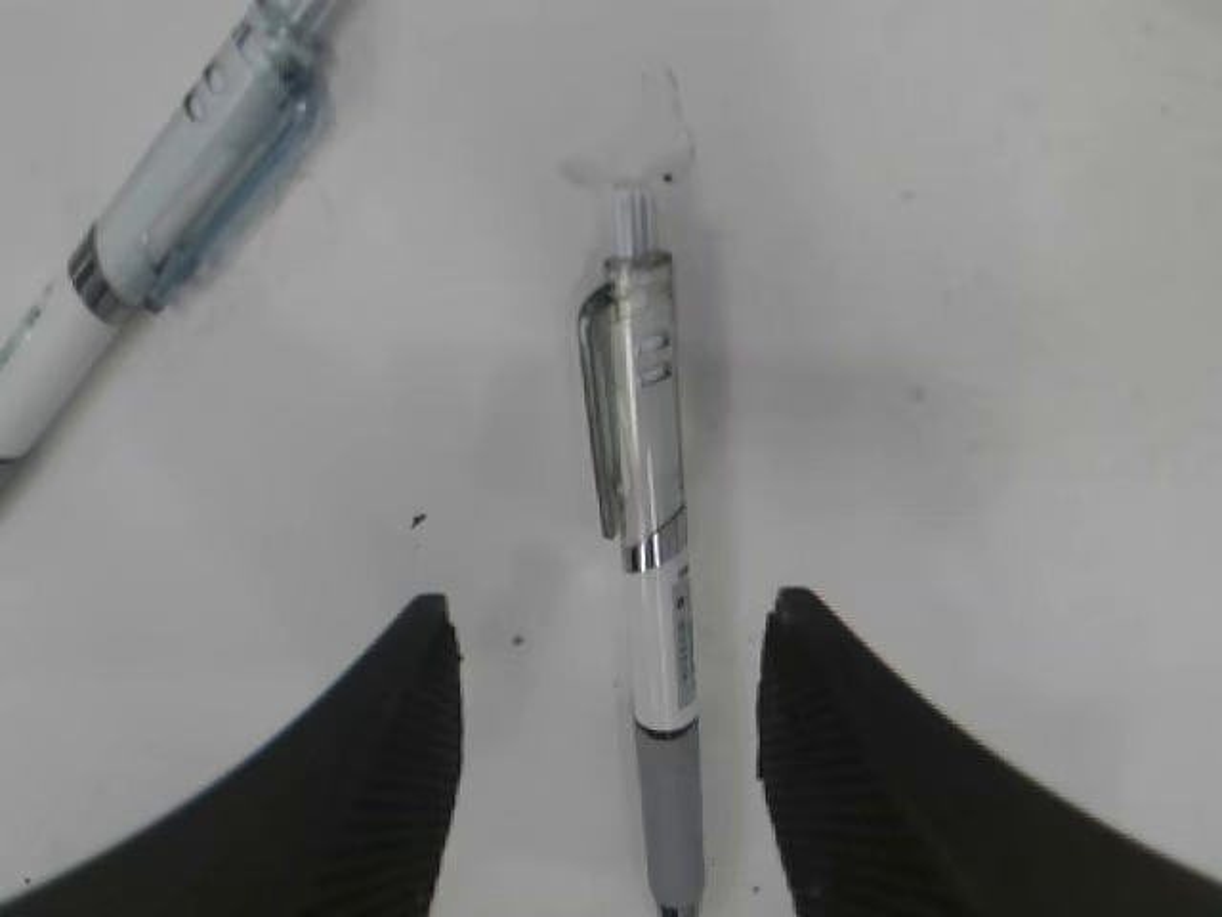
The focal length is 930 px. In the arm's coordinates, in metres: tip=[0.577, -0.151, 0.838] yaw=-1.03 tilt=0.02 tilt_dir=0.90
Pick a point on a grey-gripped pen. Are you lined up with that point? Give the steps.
Grey-gripped pen: at (653, 631)
Spot straight below the gripper: (603, 486)
Gap right in the image ~ 0.009 m
Gap up in the image ~ -0.028 m
Image right, in the arm's axes = (cos(yaw), sin(yaw)) = (cos(-1.03), sin(-1.03)) = (0.515, -0.857)
Image up, in the arm's axes = (-sin(yaw), cos(yaw)) = (0.857, 0.515)
Move = gap right * image right + gap up * image up = 0.009 * (0.515, -0.857) + (-0.028) * (0.857, 0.515) = (-0.019, -0.022) m
New position = tip + move = (0.577, -0.151) + (-0.019, -0.022) = (0.558, -0.173) m
Distance to move = sqrt((-0.019)**2 + (-0.022)**2) = 0.029 m
Lined up (within 0.02 m)? 0.029 >= 0.02, so no
